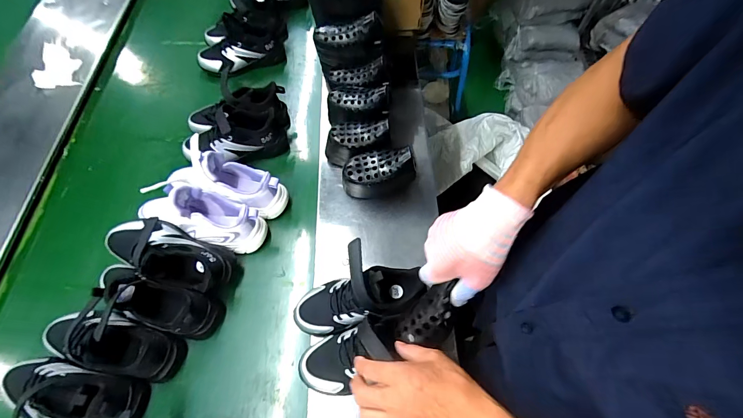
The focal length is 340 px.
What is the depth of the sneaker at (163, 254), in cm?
56.3
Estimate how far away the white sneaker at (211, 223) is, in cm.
62.2
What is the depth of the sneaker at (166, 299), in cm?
55.1
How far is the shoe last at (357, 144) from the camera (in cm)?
67.0
